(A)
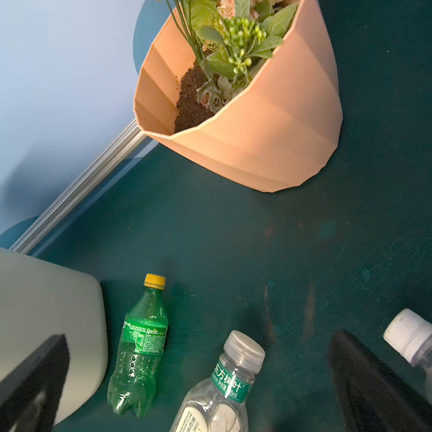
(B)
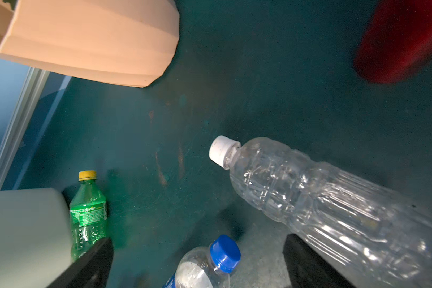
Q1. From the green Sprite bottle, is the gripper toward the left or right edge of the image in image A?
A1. Right.

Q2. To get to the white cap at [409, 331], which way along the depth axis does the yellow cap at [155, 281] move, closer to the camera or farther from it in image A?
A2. Closer.

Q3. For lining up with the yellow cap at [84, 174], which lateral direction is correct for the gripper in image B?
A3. Left.

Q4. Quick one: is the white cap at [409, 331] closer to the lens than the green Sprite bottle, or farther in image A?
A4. Closer.

